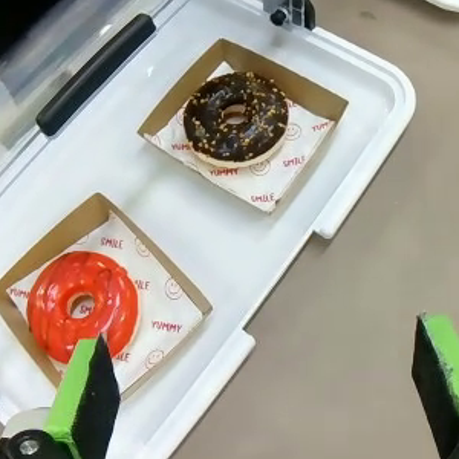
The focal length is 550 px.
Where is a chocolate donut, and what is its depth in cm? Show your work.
Location: (236, 117)
Endpoints: (184, 119), (286, 119)
Span in pixels = 286 - 184 = 102 px
Real span ≈ 9.1 cm
Depth = focal length * real span / span in pixels = 550 * 9.1 / 102 = 49.1 cm
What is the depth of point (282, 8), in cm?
51.0
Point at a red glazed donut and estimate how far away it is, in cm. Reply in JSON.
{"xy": [75, 276], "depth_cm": 41.9}
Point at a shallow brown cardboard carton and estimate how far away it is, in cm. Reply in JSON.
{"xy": [92, 211], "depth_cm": 45.6}
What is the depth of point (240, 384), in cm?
41.2
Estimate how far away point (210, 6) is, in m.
0.57
